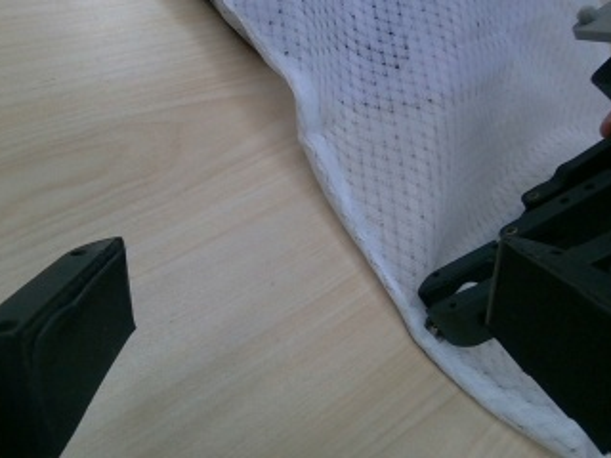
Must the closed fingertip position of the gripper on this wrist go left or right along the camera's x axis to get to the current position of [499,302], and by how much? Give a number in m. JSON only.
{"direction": "right", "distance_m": 0.036}

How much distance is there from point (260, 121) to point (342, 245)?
7.9 centimetres

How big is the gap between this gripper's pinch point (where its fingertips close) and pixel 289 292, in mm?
69

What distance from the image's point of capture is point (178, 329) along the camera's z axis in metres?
0.158

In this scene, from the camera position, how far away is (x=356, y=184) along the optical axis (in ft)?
0.695

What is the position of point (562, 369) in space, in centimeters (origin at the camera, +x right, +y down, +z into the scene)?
(3.9, 2.1, 6.6)

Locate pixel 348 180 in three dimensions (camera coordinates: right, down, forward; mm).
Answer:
(21, -25, 212)

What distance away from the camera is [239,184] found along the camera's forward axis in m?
0.197

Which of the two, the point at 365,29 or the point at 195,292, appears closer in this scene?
the point at 195,292

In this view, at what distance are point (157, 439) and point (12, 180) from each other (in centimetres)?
11.9

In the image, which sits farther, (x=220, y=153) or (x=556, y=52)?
(x=556, y=52)

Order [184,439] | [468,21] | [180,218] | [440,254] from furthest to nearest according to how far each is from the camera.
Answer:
[468,21] > [440,254] > [180,218] > [184,439]

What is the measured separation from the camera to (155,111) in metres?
0.200

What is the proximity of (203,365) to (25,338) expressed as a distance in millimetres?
104

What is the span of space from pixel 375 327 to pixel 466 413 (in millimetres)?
52

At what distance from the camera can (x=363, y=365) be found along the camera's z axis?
0.579 ft

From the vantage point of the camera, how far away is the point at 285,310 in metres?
0.176

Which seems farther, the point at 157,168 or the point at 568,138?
the point at 568,138

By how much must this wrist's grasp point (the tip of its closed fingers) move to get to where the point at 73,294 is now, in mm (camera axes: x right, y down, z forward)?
(-41, 4, -44)

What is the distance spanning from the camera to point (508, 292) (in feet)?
0.255

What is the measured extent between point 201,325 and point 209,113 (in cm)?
10.9

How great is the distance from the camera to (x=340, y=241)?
20.1 cm

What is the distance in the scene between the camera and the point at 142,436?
0.138 meters

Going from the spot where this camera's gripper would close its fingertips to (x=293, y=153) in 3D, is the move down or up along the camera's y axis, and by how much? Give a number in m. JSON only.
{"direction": "up", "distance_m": 0.047}

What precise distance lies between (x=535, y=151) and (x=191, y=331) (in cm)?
23.4

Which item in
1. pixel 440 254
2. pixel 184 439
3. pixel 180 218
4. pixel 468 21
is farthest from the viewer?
pixel 468 21

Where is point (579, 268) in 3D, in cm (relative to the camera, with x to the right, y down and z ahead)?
(4.2, 0.6, 6.7)
